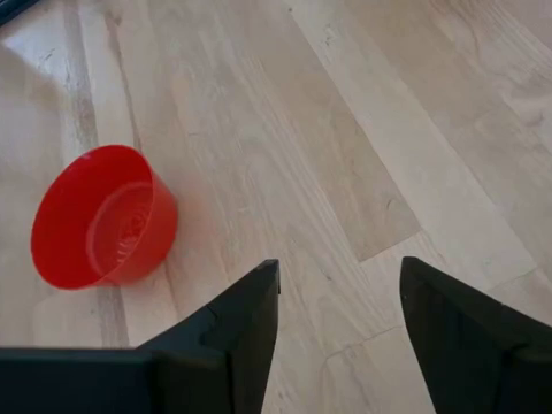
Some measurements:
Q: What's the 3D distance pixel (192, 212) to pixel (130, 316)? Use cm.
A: I get 9.5 centimeters.
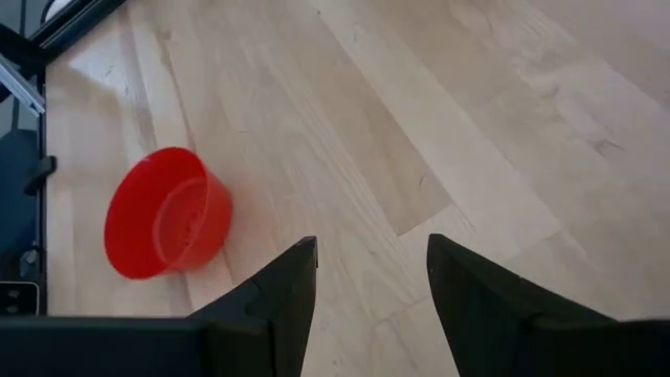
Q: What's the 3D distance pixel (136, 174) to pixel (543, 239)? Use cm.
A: I get 34.2 centimeters.
